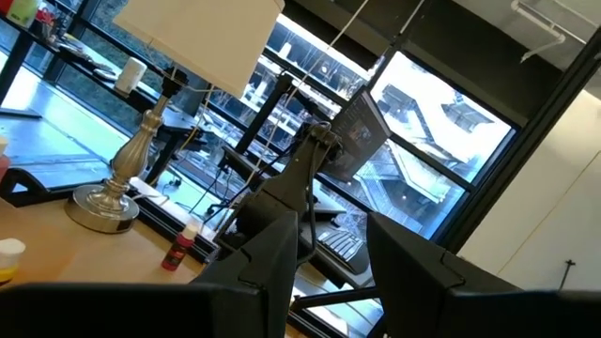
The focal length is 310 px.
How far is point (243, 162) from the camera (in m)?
1.226
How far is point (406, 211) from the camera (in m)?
3.485
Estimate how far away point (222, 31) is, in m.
0.514
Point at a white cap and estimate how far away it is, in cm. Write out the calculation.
Pixel: (11, 245)
Edges: (12, 238), (12, 267)
Span in pixels = 267 - 238 = 29 px
Real span ≈ 3.1 cm
Distance from the camera = focal length * real span / span in pixels = 310 * 3.1 / 29 = 33.1 cm
